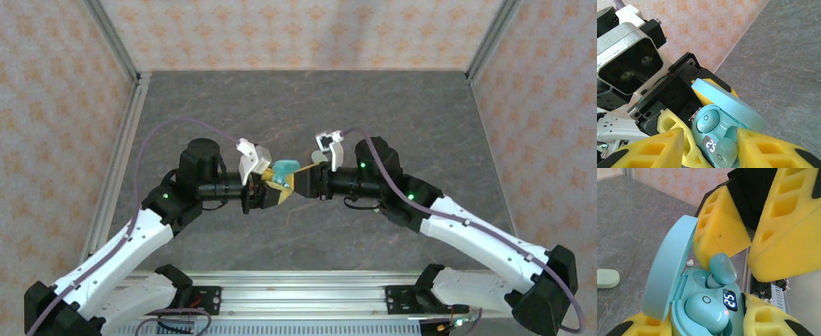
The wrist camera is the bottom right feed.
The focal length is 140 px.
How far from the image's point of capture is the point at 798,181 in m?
0.063

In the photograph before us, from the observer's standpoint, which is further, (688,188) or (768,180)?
(688,188)

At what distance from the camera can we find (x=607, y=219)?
0.459 metres

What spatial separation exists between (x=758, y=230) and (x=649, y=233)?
1.552 ft

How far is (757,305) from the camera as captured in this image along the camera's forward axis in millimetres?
74

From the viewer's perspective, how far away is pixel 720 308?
65mm

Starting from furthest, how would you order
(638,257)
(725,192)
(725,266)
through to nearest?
(638,257) > (725,192) > (725,266)

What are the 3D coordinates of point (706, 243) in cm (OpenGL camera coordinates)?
(-0.2, 0.6, -9.2)

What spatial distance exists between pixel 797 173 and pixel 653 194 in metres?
0.710

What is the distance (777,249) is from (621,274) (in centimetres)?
38.5

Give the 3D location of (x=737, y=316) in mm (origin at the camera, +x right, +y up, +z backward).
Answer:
(15, -34, -74)

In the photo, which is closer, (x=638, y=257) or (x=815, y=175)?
(x=815, y=175)

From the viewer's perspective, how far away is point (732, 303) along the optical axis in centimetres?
8.0

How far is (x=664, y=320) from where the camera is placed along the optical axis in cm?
6.1

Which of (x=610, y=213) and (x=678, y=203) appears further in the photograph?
(x=678, y=203)

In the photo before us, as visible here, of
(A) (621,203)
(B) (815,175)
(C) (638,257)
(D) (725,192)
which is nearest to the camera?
(B) (815,175)

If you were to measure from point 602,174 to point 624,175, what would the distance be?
0.352ft

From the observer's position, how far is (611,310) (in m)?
0.286

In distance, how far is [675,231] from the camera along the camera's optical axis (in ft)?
0.209

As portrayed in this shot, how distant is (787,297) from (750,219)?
448 millimetres

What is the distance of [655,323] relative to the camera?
0.063m

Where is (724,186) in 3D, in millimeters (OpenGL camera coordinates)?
(12, 51, -108)

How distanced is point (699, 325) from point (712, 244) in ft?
0.171
